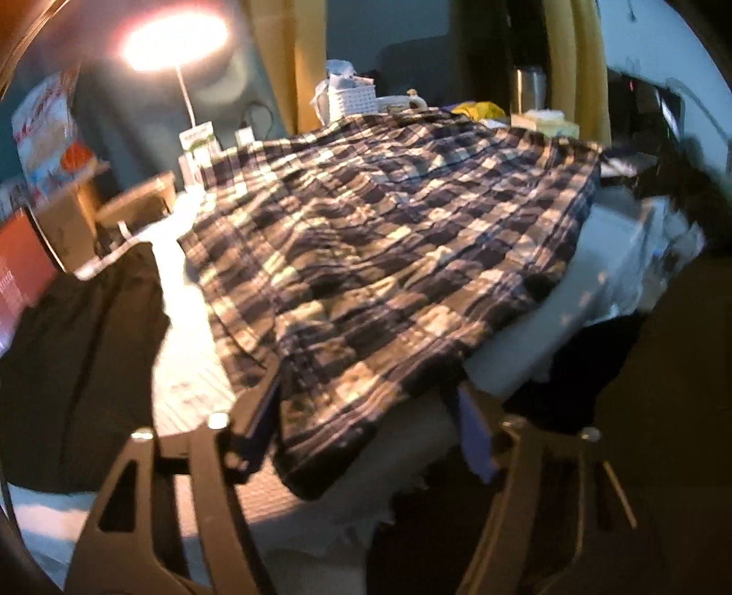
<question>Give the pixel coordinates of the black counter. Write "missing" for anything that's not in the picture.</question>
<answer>missing</answer>
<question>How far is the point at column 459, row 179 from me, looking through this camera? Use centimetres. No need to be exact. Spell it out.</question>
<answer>Twenty-seven centimetres.</answer>
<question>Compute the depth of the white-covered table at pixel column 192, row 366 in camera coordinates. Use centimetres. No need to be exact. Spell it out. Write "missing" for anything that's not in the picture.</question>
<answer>Fifteen centimetres.</answer>
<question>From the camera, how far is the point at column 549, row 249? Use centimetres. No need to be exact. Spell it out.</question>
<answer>Seventeen centimetres.</answer>
